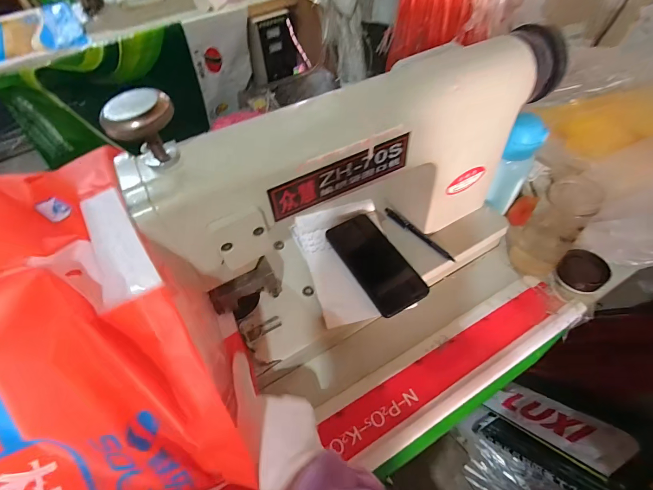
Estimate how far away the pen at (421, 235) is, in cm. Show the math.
Opposite edges: (385, 208), (455, 261)
Real size across the view ≈ 14.0 cm
Apparent size = √((455 - 385)² + (261 - 208)²) = 88 px
Focal length ≈ 340 px
Depth = focal length × real size / apparent size = 340 × 14.0 / 88 = 54.1 cm
